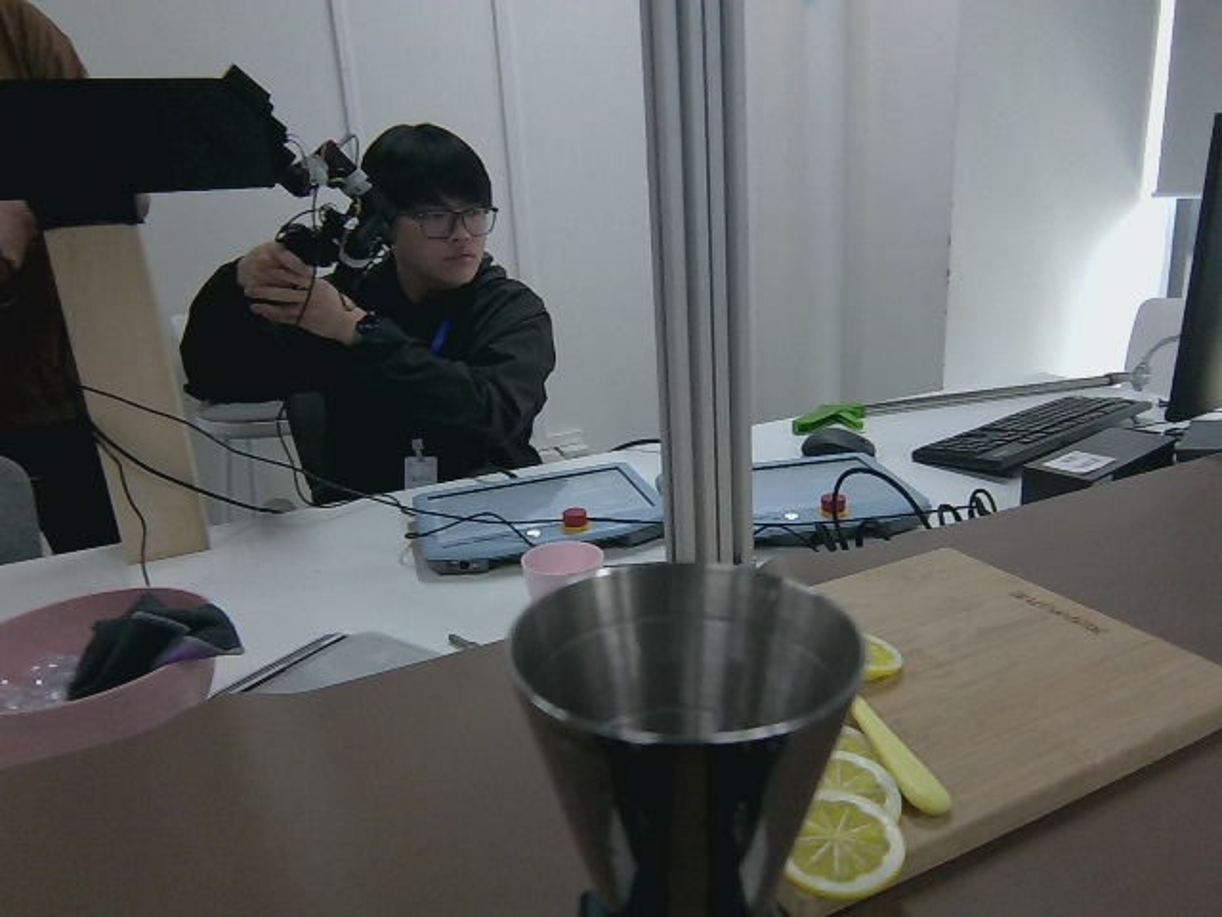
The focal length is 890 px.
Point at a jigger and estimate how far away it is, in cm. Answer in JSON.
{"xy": [684, 688], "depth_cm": 14.2}
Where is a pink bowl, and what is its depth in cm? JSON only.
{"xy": [125, 711], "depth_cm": 61.2}
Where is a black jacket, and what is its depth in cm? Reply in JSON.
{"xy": [472, 396], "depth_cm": 142.3}
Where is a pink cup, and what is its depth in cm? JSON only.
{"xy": [554, 564], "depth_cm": 84.2}
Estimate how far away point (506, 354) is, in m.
1.54
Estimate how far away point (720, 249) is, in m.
0.58
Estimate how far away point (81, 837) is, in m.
0.46
